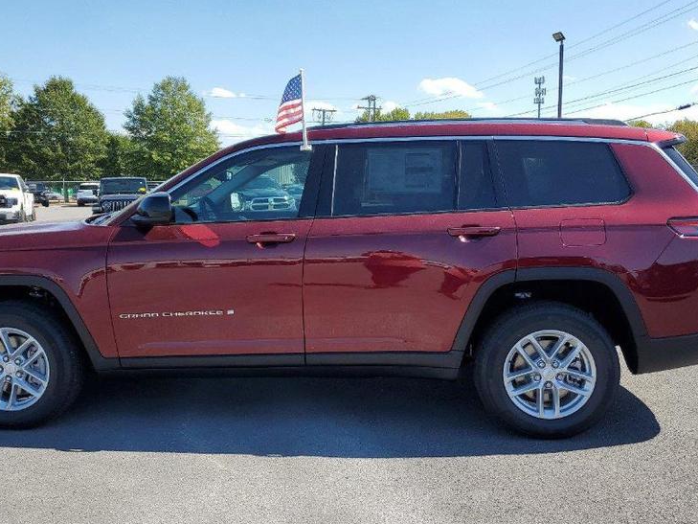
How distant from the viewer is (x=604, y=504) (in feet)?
10.5

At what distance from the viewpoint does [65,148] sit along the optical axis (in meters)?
78.3

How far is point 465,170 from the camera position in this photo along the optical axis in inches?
161

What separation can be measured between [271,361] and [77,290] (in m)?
1.25

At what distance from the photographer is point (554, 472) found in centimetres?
357

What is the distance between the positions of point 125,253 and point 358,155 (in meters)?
1.53

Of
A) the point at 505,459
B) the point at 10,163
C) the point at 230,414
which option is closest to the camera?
the point at 505,459

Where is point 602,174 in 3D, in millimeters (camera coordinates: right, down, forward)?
(1523, -524, 4079)

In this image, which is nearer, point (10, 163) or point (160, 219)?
point (160, 219)

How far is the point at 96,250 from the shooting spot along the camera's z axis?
404 centimetres

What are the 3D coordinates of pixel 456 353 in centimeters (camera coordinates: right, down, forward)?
(63, 54, 401)

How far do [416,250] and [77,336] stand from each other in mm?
2209

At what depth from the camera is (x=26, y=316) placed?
4069 millimetres

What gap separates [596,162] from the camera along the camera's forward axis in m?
4.10

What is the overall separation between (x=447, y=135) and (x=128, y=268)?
2.10 m

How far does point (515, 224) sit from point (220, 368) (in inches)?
77.2

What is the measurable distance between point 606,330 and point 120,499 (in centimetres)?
300

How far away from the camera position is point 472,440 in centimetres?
400

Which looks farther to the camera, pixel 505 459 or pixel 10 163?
pixel 10 163

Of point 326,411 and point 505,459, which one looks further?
point 326,411

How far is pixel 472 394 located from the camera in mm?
4886

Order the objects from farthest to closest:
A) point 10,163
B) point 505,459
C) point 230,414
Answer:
point 10,163
point 230,414
point 505,459

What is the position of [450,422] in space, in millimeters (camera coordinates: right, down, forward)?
(640, 1017, 4281)
